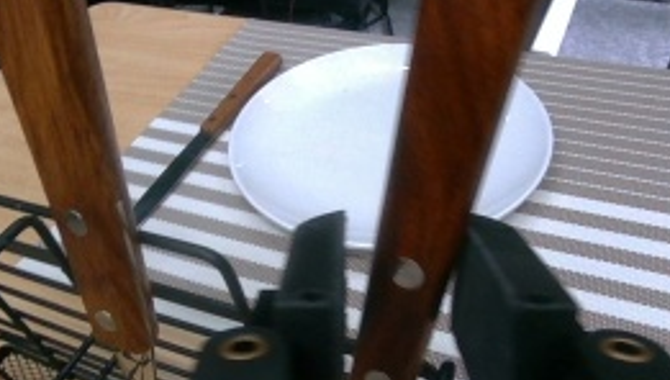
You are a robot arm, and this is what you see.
**The spot at pixel x=114, y=242 or the wooden handle @ x=440, y=160, which one's closer? Tell me briefly.**
Looks like the wooden handle @ x=440, y=160.

**How far is the spot at pixel x=468, y=304 from where the picture was taken? Answer in a sentence.**
That's 8.5 cm.

**Pick the nearer of the spot at pixel x=127, y=168 and the spot at pixel x=52, y=124. Answer in a sentence.**
The spot at pixel x=52, y=124 is closer.

